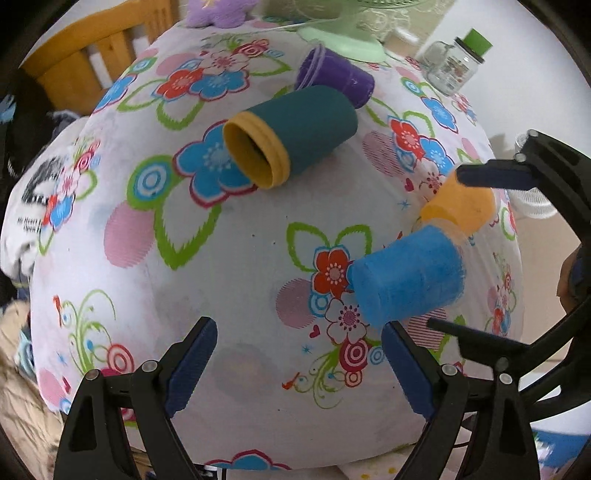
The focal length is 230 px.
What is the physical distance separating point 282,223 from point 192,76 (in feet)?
0.776

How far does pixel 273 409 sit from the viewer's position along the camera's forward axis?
0.149 metres

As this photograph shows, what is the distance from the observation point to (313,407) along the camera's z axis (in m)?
0.156

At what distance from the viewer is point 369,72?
262 millimetres

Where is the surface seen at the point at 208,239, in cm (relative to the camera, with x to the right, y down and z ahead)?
(-6.8, -1.3, 16.6)

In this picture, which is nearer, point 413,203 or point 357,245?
point 357,245

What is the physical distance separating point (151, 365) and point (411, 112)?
39.1 centimetres

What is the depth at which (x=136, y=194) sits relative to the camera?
15.9 centimetres

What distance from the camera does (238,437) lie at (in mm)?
138

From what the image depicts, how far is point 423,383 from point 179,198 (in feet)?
0.662

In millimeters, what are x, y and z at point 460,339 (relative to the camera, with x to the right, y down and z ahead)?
(79, 40, 84)

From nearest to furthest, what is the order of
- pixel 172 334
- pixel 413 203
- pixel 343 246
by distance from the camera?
pixel 172 334
pixel 343 246
pixel 413 203

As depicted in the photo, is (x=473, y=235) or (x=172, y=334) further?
(x=473, y=235)

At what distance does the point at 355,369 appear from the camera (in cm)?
16.9

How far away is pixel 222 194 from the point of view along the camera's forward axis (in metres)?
0.175

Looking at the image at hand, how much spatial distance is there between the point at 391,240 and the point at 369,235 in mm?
24

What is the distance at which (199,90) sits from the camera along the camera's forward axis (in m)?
0.193
